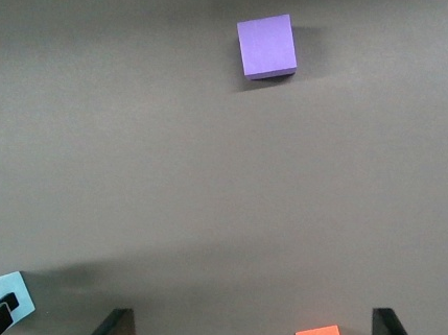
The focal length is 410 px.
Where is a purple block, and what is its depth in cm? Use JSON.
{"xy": [265, 38], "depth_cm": 45.9}
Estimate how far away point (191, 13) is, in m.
0.52
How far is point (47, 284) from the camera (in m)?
0.57
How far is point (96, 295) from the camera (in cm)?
57.5
